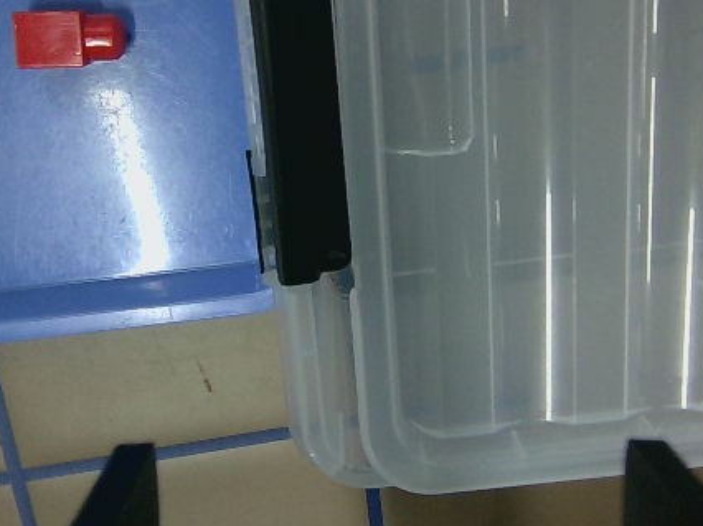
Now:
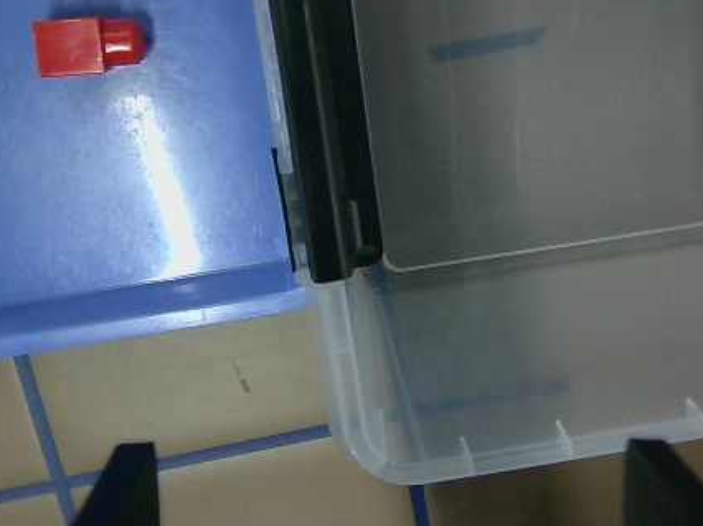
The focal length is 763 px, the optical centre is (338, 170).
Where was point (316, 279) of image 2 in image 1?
[283, 281]
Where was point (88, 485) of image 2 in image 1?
[45, 479]
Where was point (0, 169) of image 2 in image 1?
out of view
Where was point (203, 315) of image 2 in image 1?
[169, 313]
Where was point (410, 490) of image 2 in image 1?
[366, 493]
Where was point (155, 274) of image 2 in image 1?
[124, 270]
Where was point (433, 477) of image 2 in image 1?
[389, 481]
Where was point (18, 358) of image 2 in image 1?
out of view
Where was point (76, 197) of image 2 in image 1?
[48, 189]
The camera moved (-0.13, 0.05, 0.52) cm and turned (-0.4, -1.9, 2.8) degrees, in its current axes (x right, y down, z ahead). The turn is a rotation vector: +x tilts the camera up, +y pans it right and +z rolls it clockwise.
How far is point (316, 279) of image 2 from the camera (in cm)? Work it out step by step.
Match in image 1: (283, 281)
Lens distortion: small
Without the rotation = (283, 281) rotated by (0.4, 1.9, -2.8) degrees = (314, 277)
Parallax in x = 314 - 316 = -2 px, too small to triangulate
Depth by eye ≈ 30.9 cm
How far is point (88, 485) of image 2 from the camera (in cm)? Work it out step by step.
Match in image 1: (45, 479)
Lens distortion: small
Without the rotation = (45, 479) rotated by (0.4, 1.9, -2.8) degrees = (89, 482)
Parallax in y = 482 - 485 = -3 px, too small to triangulate
Depth by eye ≈ 51.9 cm
